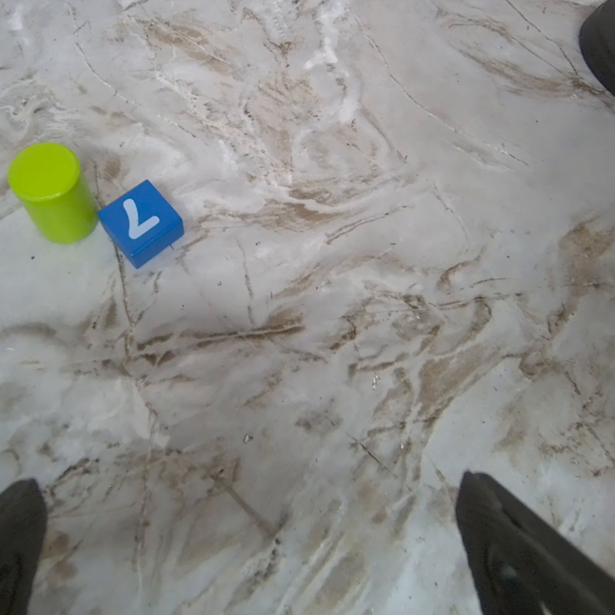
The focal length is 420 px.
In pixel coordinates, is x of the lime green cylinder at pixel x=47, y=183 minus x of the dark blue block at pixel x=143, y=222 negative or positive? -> negative
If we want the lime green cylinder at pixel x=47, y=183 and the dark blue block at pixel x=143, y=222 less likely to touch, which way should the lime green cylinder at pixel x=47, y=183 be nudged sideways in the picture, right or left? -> left
